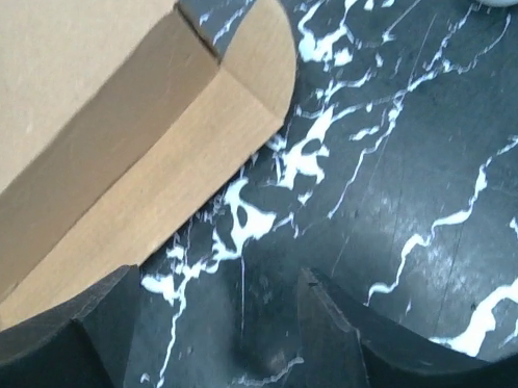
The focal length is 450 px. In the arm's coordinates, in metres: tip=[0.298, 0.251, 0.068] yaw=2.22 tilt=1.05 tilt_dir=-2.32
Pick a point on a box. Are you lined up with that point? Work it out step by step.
Box: pixel (61, 120)
Spot straight below the gripper: (253, 280)
Offset right in the picture ≈ -0.062 m
Offset up in the picture ≈ 0.061 m
Picture right, in the arm's axes = (cos(yaw), sin(yaw)) = (cos(2.22), sin(2.22)) = (-0.605, 0.797)
Picture up, in the arm's axes = (-sin(yaw), cos(yaw)) = (-0.797, -0.605)
Move = offset right × picture right + offset up × picture up = -0.062 × (-0.605, 0.797) + 0.061 × (-0.797, -0.605) = (-0.011, -0.086) m
Goal = tip + move = (0.298, 0.251) + (-0.011, -0.086) = (0.287, 0.165) m
Length of the move = √((-0.011)² + (-0.086)²) = 0.087 m
Lined up (within 0.02 m)? 0.087 ≥ 0.02, so no
